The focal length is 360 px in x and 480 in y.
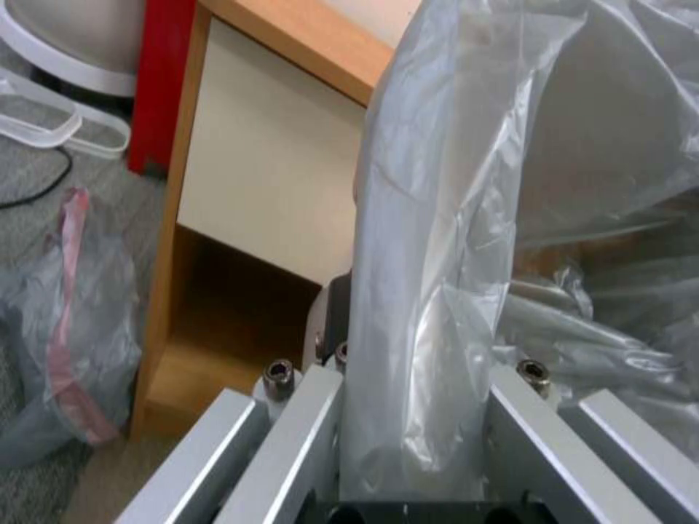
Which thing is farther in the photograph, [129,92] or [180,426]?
[129,92]

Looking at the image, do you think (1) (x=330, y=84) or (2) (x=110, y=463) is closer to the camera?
(1) (x=330, y=84)

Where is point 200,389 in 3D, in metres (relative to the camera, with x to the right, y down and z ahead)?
(-0.201, 0.130, 0.476)

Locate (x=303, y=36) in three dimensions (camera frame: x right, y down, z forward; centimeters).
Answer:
(-3.6, -13.4, 28.2)

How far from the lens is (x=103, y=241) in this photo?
17.92 inches

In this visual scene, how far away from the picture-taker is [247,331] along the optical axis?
57.5 cm

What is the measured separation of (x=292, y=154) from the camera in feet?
1.021

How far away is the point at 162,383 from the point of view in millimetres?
456

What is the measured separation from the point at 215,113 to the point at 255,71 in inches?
1.75

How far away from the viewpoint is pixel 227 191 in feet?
1.060

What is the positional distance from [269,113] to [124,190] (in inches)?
24.08

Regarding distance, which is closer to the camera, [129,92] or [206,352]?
[206,352]

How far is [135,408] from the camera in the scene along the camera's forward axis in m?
0.435

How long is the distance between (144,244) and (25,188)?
0.209 m

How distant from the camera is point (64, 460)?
41.7 cm

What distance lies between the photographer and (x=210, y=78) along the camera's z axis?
0.281 m

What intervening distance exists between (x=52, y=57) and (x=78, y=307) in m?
0.642

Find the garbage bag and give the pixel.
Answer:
[437, 240]
